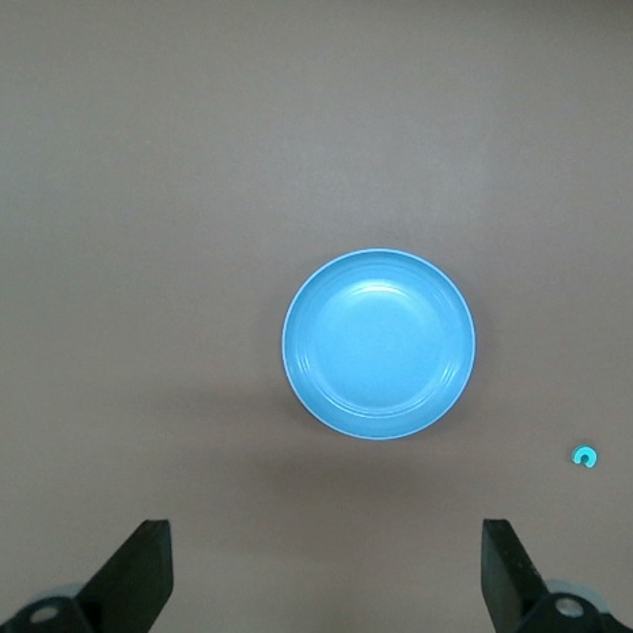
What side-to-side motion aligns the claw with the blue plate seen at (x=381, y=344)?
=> Roughly 3.0 centimeters to the right for the blue plate seen at (x=381, y=344).
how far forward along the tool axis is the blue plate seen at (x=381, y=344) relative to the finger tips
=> Approximately 39.8 centimeters.
